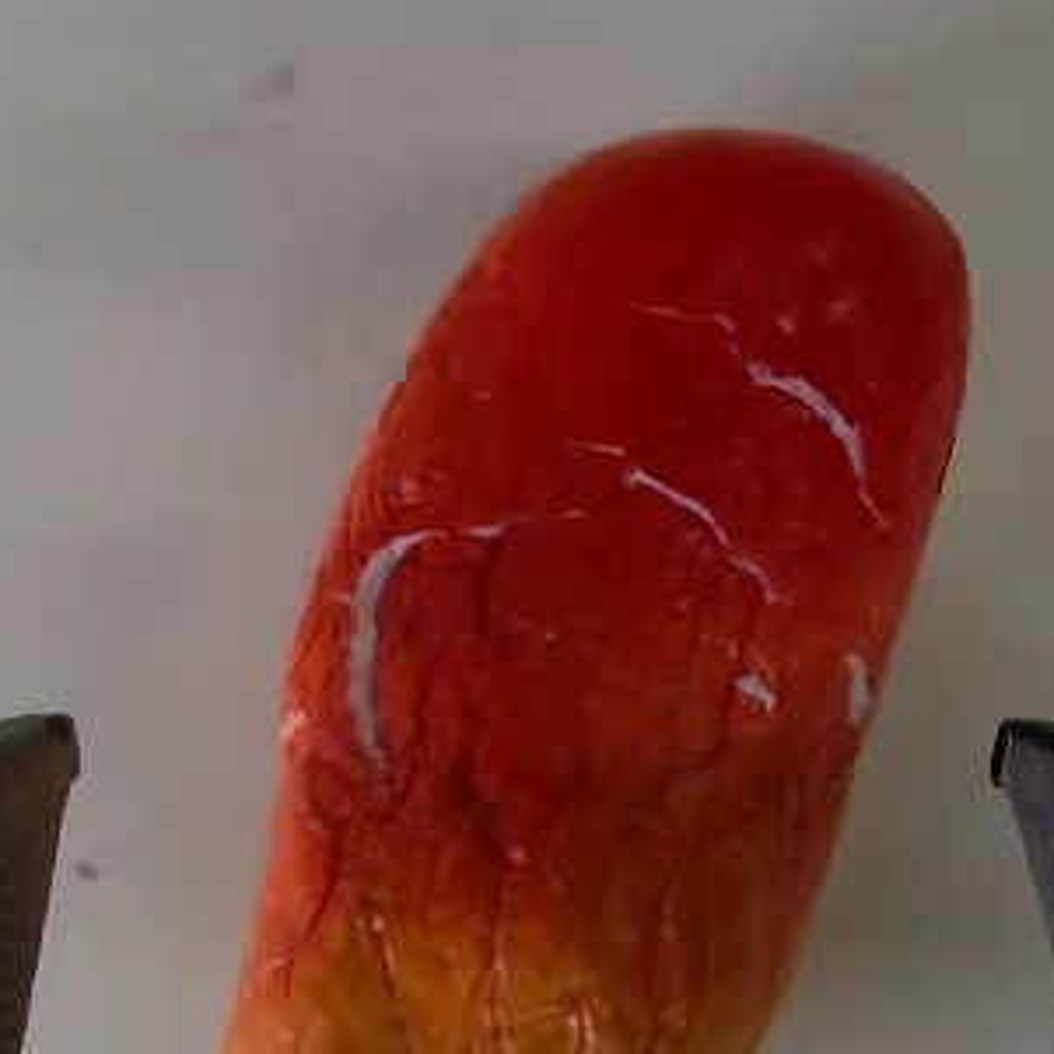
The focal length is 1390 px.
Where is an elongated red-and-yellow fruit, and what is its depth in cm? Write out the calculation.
Location: (621, 558)
Edges: (289, 685), (829, 848)
Size in pixels = √((829 − 289)² + (848 − 685)²) = 564 px
Actual size ≈ 4.2 cm
Distance from the camera = focal length × actual size / size in pixels = 1390 × 4.2 / 564 = 10.4 cm
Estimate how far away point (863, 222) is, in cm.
10.3
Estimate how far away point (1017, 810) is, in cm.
9.9
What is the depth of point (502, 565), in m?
0.101
